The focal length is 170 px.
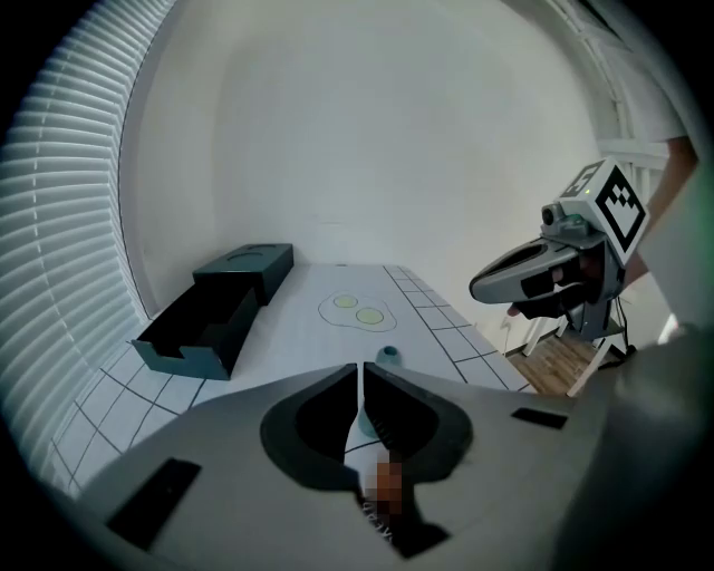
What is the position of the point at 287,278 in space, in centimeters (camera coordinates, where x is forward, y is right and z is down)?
(39.4, -17.4, -1.5)

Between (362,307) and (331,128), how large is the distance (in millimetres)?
468

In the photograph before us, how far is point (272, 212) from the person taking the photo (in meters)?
0.421

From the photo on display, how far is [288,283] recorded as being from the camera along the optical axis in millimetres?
368

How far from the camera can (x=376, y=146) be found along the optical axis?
0.386 meters

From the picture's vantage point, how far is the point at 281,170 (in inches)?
14.99

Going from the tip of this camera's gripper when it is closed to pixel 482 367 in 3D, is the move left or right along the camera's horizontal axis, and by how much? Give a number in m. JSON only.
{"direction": "right", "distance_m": 0.153}

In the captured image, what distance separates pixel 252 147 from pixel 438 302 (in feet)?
2.022

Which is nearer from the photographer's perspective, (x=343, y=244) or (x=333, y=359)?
(x=333, y=359)

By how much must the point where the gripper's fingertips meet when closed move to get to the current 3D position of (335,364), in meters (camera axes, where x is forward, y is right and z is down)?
(0.078, -0.035, 0.042)

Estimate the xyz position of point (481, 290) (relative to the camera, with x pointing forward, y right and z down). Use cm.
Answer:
(14.3, 12.0, 0.6)

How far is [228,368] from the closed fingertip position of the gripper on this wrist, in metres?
0.159

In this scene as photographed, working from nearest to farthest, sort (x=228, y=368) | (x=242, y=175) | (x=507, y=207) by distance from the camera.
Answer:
1. (x=228, y=368)
2. (x=242, y=175)
3. (x=507, y=207)

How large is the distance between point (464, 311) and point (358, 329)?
23.97 inches

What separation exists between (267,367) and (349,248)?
1.282 ft

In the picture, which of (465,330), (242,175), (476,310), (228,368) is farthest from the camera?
(476,310)

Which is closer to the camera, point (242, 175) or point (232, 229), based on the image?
point (242, 175)

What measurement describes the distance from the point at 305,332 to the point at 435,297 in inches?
11.00

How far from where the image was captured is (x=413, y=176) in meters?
0.429

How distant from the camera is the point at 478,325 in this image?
69.8cm

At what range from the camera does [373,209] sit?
45.6 centimetres

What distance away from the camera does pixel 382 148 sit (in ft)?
1.279

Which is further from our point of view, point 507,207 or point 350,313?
point 507,207

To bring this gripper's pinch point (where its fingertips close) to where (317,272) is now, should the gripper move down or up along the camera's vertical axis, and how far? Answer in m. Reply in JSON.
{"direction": "up", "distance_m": 0.085}

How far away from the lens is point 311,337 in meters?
0.224

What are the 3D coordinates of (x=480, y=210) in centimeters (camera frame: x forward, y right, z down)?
(48.8, 42.9, -26.1)

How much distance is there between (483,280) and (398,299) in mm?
204
